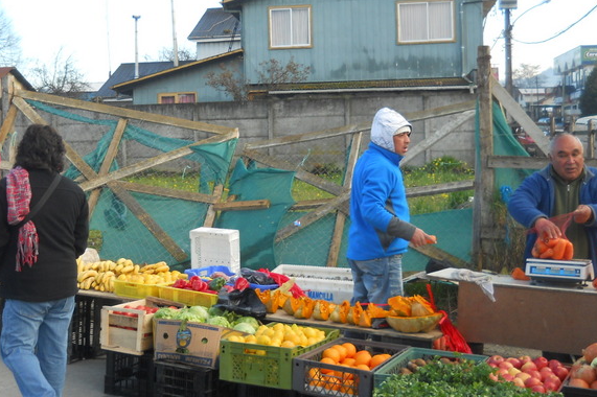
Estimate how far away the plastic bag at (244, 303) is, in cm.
637.1
